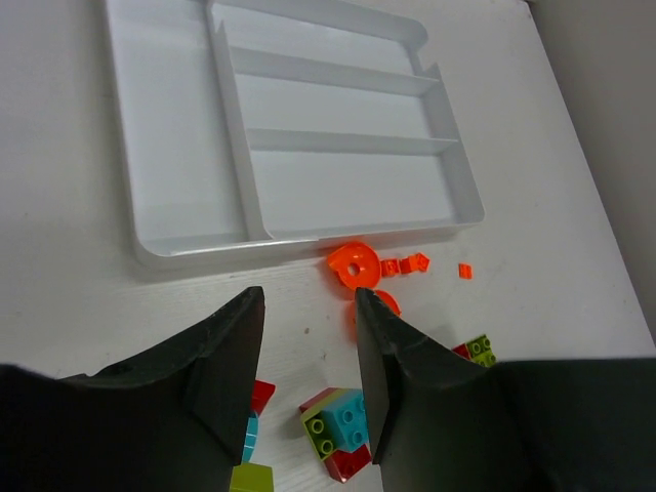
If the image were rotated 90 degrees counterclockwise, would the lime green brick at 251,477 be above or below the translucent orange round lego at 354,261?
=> below
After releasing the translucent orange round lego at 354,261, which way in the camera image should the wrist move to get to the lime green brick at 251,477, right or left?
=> left
